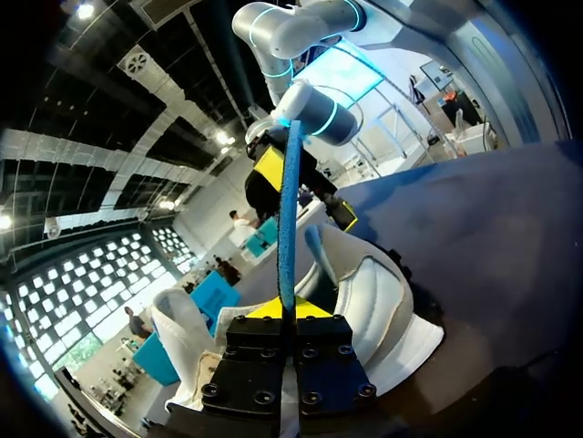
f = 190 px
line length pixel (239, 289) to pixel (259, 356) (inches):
31.3
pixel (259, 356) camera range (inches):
2.5
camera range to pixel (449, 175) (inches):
9.0
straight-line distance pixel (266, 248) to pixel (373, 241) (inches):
51.3
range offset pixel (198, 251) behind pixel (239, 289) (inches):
243.6
